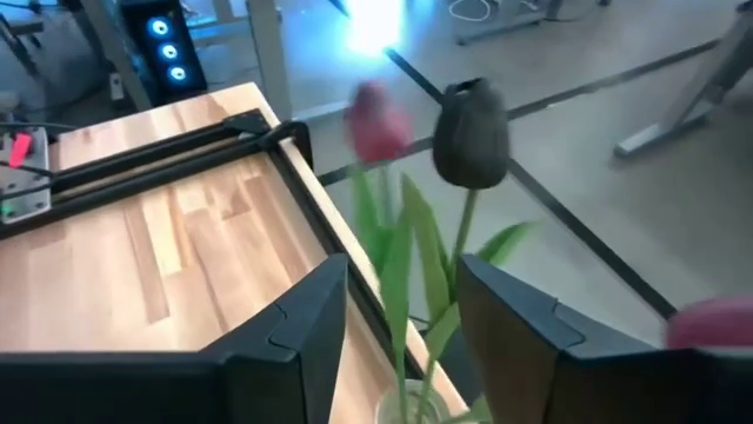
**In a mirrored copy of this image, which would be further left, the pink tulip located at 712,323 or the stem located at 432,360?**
the pink tulip

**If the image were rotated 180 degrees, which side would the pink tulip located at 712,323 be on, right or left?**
left

